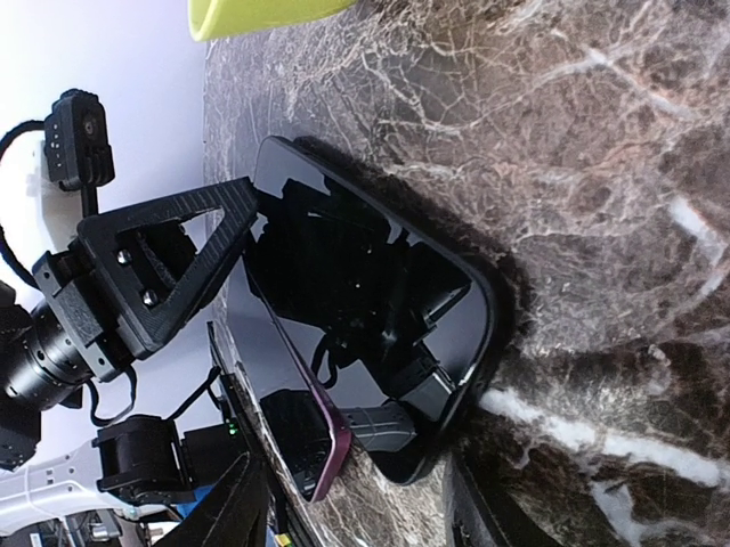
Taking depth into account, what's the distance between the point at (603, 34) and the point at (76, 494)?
approximately 44.6 cm
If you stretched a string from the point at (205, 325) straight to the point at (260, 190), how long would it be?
approximately 42.0 cm
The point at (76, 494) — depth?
approximately 26.3 cm
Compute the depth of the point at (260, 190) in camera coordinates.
approximately 18.2 cm
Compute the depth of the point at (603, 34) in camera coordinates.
approximately 4.8 cm
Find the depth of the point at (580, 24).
approximately 5.1 cm
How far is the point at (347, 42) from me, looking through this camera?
approximately 11.8 cm
